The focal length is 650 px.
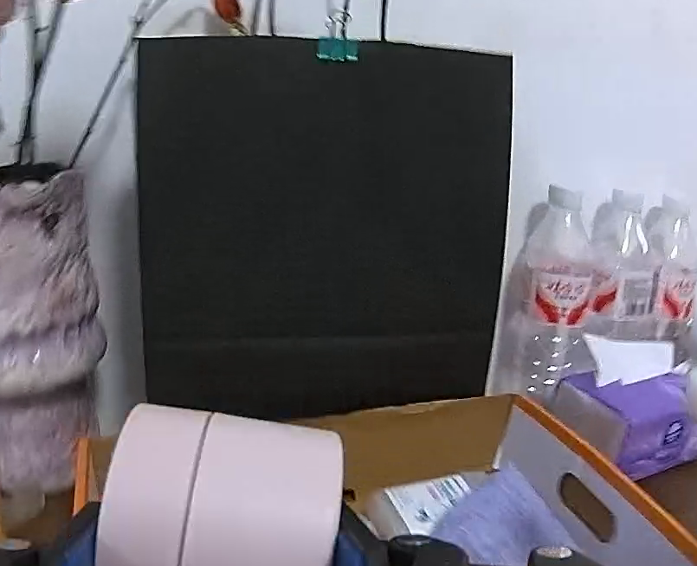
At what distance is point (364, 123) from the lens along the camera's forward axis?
420 mm

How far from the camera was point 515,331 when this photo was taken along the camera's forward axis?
616 mm

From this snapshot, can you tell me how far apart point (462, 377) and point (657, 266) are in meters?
0.276

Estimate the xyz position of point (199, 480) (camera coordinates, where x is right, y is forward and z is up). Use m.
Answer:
(-0.030, 0.126, -0.041)

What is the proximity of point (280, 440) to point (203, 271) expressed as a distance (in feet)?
0.954

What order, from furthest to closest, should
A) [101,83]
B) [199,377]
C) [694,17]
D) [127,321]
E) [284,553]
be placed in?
[694,17]
[127,321]
[101,83]
[199,377]
[284,553]

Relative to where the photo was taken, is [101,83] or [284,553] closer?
[284,553]

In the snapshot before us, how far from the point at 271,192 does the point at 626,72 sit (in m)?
0.412

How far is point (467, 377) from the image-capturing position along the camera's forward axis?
486 mm

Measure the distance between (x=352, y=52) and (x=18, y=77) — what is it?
0.271 meters

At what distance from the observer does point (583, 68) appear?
1.900ft

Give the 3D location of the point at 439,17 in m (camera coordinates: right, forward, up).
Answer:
(0.087, 0.533, 0.232)

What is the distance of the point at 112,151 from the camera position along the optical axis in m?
0.491

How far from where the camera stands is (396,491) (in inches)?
16.14

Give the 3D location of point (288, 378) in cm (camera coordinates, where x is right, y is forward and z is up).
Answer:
(-4.2, 45.0, -6.7)

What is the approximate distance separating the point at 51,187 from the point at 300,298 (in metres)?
0.183

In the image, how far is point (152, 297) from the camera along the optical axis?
1.353 ft

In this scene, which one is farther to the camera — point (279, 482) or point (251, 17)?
point (251, 17)

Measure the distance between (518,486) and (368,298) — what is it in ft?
0.536

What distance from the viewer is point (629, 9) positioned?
0.574m

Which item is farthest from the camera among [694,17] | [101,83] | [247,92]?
[694,17]

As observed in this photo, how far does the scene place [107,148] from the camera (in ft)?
1.606
